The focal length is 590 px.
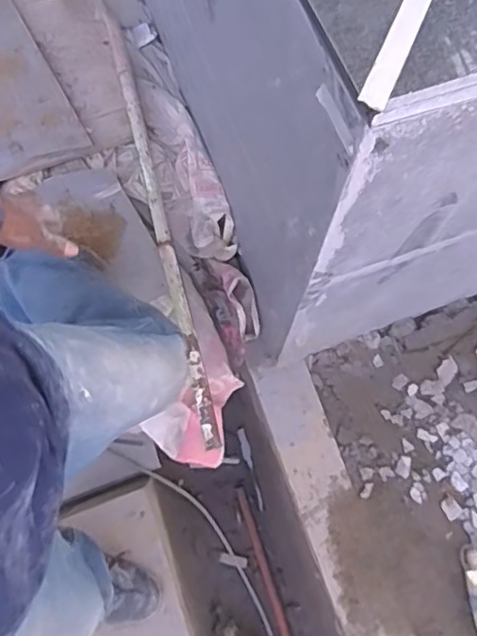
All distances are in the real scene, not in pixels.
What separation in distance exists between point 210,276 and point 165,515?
58.2 centimetres

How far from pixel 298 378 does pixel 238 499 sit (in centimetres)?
35.8

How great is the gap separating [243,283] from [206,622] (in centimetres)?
76.1

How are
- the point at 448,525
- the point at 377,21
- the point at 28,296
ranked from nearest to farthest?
the point at 377,21 → the point at 28,296 → the point at 448,525

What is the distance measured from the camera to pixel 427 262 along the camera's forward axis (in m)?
0.996

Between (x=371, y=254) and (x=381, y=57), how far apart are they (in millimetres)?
376

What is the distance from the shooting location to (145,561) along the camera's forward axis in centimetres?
130.0

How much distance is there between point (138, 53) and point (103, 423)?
107.0 centimetres

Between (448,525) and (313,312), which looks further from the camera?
(448,525)

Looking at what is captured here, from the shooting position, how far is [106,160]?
4.403ft

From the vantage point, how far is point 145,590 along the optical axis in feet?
4.142

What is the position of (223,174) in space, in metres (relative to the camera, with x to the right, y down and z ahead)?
(-0.033, -0.345, 1.373)

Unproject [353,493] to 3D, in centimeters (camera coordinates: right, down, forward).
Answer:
(24.9, 36.3, 131.2)

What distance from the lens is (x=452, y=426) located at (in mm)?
1347

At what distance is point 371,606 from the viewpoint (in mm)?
1267

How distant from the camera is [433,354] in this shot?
4.586 ft

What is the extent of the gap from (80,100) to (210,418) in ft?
2.641

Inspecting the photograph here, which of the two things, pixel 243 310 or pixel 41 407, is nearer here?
pixel 41 407

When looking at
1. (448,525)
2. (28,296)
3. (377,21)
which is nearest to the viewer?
(377,21)

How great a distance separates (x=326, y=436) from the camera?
4.448ft

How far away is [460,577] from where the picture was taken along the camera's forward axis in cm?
126.4

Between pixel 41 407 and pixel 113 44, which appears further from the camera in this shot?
pixel 113 44

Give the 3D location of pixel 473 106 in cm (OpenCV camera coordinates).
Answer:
(22.4, -20.1, 52.8)
